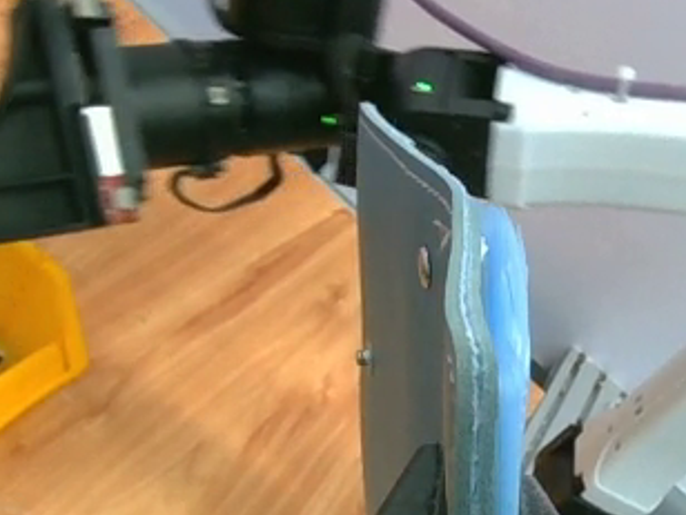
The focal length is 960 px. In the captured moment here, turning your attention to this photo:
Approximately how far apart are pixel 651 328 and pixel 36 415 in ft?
1.900

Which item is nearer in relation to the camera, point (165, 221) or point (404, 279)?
point (404, 279)

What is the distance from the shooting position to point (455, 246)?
0.124 metres

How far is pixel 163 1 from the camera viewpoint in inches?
40.33

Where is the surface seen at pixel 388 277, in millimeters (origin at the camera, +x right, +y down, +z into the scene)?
(8, 4, 162)

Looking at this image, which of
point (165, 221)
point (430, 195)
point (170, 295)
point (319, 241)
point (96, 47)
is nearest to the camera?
point (430, 195)

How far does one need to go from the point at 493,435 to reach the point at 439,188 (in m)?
0.045

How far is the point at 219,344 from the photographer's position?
73.6 cm

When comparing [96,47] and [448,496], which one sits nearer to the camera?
[448,496]

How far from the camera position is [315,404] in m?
0.744

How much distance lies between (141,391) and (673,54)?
0.507 m

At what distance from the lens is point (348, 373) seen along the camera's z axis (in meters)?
0.785

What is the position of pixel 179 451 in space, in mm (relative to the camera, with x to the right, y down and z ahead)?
(-107, 130, 656)

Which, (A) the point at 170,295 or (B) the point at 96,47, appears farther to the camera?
(A) the point at 170,295

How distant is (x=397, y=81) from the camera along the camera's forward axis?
0.456 meters

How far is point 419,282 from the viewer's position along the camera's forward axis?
0.142 metres

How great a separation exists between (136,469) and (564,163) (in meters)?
0.348

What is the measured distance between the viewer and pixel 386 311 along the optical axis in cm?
16.5

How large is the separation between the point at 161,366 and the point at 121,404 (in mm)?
47

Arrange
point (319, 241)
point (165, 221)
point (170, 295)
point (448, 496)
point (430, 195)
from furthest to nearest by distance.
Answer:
point (319, 241) → point (165, 221) → point (170, 295) → point (430, 195) → point (448, 496)

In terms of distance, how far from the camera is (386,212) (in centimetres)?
16.5

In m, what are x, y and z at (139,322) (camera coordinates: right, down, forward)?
(-0.142, 0.048, 0.710)

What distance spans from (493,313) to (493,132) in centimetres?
33.8
